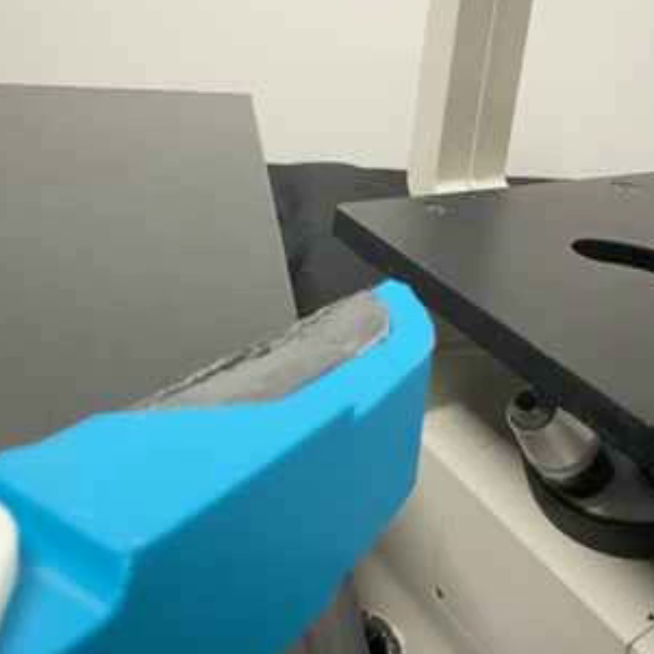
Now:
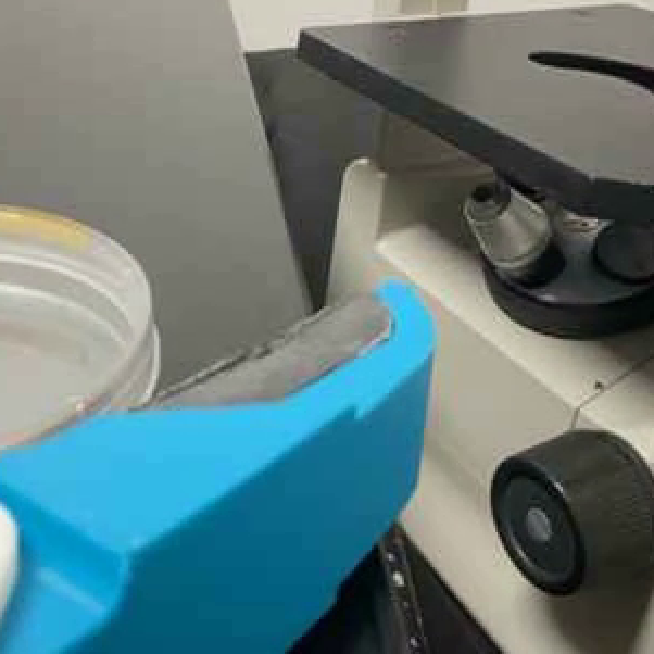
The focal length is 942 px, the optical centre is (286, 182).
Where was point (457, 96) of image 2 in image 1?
[496, 300]
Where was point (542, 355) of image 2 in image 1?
[590, 573]
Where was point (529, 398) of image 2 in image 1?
[577, 622]
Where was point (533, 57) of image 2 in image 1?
[576, 246]
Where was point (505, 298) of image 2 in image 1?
[550, 505]
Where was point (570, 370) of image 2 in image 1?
[621, 595]
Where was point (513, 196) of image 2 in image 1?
[559, 412]
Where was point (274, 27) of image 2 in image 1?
[303, 140]
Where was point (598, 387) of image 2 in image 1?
[651, 620]
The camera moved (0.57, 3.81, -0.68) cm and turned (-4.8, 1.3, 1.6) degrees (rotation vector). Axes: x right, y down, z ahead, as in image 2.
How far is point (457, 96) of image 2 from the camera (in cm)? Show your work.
Same point in image 1: (496, 300)
Lens distortion: small
Corrected for the turn = (496, 300) rotated by (4.8, -1.3, -1.6) degrees = (474, 215)
Disparity in y = 215 - 96 = 119 px
Pixels from centre = 215 - 182 = 33 px
Depth = (focal length * move down - pixels from centre * move ahead) / disparity = (942 * 3.81 - 33 * (-0.68)) / 119 = (3589.02 - (-22.44)) / 119 = 3611.46 / 119 = 30.3 cm
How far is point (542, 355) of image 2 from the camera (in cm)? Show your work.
Same point in image 1: (590, 573)
Lens distortion: small
Corrected for the turn = (590, 573) rotated by (4.8, -1.3, -1.6) degrees = (567, 473)
Disparity in y = 473 - 355 = 118 px
Pixels from centre = 473 - 182 = 291 px
Depth = (focal length * move down - pixels from centre * move ahead) / disparity = (942 * 3.81 - 291 * (-0.68)) / 118 = (3589.02 - (-197.88)) / 118 = 3786.9 / 118 = 32.1 cm
